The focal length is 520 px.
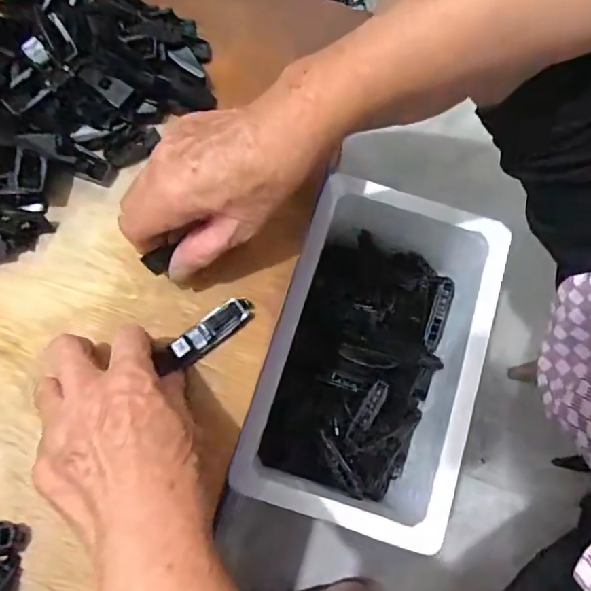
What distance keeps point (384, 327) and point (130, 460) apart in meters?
0.360

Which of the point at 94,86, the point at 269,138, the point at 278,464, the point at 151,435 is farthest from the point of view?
the point at 278,464

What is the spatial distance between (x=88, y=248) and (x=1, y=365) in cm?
9.3

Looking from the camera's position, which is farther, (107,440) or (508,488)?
(508,488)

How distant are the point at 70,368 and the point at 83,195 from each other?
143 mm

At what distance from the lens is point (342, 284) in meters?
0.557

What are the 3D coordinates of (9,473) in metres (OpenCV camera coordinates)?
(-0.176, 0.109, 0.321)

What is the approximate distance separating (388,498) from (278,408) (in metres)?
0.150

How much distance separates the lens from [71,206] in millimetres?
365

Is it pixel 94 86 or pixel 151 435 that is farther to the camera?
pixel 94 86

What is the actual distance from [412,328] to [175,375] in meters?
0.302

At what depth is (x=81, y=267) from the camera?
0.355 m

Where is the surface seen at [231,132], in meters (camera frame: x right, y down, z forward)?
(-0.034, -0.088, 0.283)

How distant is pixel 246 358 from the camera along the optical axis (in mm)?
350

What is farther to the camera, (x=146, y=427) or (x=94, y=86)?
(x=94, y=86)

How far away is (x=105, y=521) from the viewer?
9.09 inches

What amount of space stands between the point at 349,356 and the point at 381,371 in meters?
0.036

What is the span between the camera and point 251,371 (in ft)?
1.137

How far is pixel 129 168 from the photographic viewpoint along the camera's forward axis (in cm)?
37.1

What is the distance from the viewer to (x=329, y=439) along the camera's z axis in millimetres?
532

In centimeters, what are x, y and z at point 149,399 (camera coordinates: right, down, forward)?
(-7.3, 5.2, 26.2)

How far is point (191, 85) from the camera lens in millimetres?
375

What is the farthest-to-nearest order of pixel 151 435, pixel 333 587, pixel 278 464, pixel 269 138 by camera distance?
1. pixel 333 587
2. pixel 278 464
3. pixel 269 138
4. pixel 151 435
